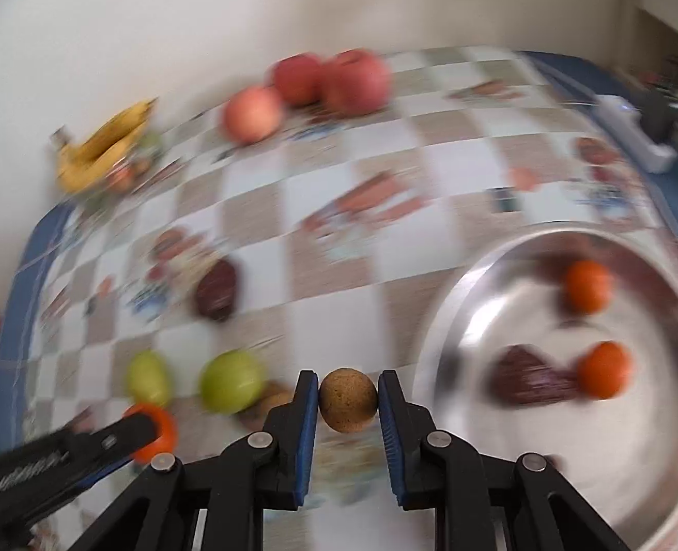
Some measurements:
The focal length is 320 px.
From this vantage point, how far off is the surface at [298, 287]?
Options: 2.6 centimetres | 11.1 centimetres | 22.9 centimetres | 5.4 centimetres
22.9 centimetres
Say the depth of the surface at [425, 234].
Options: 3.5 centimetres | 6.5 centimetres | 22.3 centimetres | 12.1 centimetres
22.3 centimetres
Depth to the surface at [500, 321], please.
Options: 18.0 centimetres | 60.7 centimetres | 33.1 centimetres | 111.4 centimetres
18.0 centimetres
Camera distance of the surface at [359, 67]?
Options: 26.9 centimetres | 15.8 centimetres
26.9 centimetres
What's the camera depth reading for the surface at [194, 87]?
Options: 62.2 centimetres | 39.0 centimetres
39.0 centimetres
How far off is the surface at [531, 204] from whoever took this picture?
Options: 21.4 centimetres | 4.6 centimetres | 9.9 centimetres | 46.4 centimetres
21.4 centimetres
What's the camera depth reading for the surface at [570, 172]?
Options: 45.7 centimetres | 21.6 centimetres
21.6 centimetres
